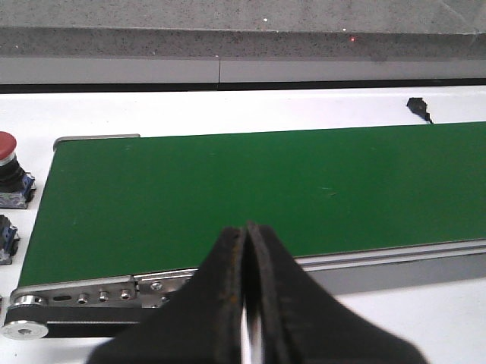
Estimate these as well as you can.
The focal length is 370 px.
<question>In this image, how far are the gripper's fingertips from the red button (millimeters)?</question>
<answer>321</answer>
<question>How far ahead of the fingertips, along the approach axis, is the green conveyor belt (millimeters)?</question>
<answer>185</answer>
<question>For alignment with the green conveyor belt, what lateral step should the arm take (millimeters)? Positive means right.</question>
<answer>-91</answer>
